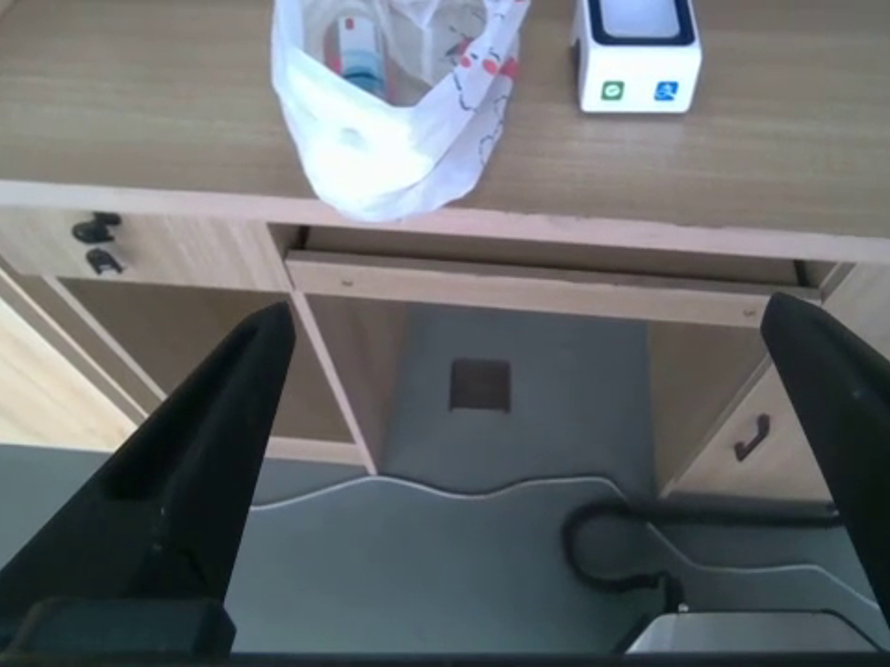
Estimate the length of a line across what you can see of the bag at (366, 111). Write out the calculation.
Physical span ≈ 16.5 cm
Opposite edges: (282, 111), (503, 111)
Span in the image = 503 − 282 = 221 px
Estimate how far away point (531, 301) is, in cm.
60.0
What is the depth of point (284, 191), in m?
0.491
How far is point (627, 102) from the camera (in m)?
0.528
